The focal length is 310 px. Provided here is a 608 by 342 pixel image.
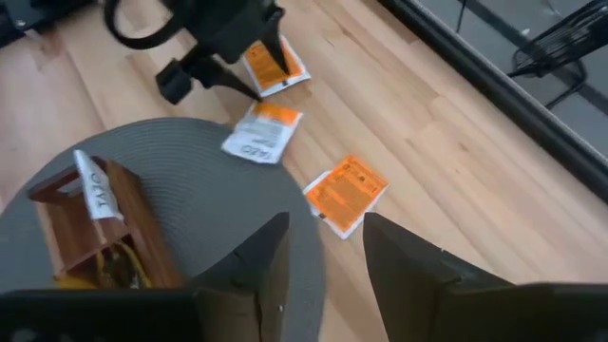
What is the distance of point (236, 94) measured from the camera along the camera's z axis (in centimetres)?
37.9

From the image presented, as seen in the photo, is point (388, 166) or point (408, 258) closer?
point (408, 258)

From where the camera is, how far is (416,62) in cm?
37.5

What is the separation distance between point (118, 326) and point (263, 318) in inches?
1.21

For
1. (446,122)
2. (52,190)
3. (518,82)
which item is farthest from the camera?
(518,82)

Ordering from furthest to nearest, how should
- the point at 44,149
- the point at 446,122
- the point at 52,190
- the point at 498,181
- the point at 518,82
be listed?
the point at 518,82 > the point at 44,149 > the point at 446,122 > the point at 498,181 > the point at 52,190

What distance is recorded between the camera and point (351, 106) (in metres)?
0.360

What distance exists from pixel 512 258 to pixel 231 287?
32.2 cm

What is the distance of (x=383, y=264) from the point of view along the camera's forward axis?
87mm

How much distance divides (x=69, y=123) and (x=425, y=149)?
1.417ft

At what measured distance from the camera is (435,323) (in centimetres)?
6.2

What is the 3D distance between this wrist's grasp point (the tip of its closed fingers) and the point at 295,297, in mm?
208

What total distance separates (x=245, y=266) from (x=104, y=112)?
1.344ft

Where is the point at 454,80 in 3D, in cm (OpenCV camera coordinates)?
(18.2, -11.1, 36.2)

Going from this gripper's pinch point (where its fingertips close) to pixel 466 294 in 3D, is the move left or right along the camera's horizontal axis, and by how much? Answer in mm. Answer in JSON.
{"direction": "right", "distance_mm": 19}

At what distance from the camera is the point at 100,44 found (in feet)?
1.401

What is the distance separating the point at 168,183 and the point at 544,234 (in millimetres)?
391

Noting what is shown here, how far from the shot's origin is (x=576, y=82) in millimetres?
1282

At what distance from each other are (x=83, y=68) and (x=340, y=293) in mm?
438

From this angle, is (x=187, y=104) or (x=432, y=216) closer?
(x=432, y=216)

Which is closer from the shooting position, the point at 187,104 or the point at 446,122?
the point at 446,122

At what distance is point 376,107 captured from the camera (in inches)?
14.08

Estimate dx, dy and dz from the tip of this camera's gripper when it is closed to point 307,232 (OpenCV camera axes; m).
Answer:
(-0.004, 0.041, 0.202)

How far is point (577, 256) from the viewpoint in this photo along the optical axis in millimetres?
286

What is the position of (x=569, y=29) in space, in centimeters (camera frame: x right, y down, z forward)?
(92.4, -49.4, 104.8)

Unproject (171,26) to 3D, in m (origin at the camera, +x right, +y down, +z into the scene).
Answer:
(-0.117, -0.133, 0.275)

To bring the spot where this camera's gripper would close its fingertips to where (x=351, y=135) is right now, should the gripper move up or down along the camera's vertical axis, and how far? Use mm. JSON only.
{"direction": "up", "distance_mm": 62}
